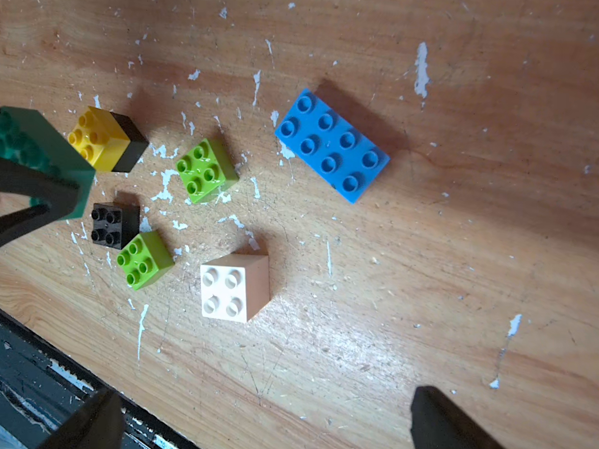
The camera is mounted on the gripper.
Using clock directions with 12 straight ahead, is the yellow brick at (x=100, y=140) nearer 3 o'clock or 9 o'clock for someone in front of the camera facing it?
A) 9 o'clock B) 3 o'clock
B
Suppose this photo were printed on window glass so it reads correctly from indoors. Seen from indoors, is the yellow brick at (x=100, y=140) to the right or left of the white cube at (x=235, y=277)?
A) right B) left
B
If the screen darkens row by row starting at the top, which of the white cube at (x=235, y=277) or the yellow brick at (x=100, y=140) goes dark first?
A) the white cube B) the yellow brick
B
